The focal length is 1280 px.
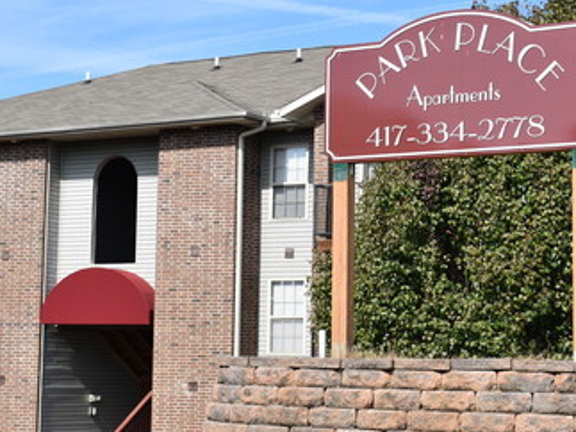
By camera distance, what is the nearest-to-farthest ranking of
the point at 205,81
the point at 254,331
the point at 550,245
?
the point at 550,245, the point at 254,331, the point at 205,81

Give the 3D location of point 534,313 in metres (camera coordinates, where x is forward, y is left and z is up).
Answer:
(22.02, -4.20, -1.66)

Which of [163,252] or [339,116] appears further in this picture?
[163,252]

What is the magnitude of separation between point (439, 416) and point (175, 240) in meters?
12.8

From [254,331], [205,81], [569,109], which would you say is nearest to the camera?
[569,109]

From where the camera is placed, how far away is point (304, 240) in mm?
26532

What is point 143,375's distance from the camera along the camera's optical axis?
30635 millimetres

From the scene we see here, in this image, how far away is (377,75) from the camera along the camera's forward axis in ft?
54.8

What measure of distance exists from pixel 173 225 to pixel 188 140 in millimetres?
1844

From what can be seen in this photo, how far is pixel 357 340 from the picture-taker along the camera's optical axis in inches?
930

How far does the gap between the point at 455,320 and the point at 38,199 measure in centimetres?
1059

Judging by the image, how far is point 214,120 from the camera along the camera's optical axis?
26239mm

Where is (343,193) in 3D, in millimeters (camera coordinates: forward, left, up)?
(16756, -722, 292)

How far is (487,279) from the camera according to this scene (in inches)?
879

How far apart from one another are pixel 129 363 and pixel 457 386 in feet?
54.8

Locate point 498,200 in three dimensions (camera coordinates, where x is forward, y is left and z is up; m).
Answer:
(22.57, -3.69, 0.27)

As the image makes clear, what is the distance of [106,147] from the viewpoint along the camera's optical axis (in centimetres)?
2874

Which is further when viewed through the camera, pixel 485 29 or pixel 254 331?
pixel 254 331

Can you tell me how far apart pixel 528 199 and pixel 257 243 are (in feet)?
21.2

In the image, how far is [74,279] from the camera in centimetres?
2755

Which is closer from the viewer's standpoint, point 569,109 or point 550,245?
point 569,109

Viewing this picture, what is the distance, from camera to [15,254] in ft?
94.3

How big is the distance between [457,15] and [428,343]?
827cm
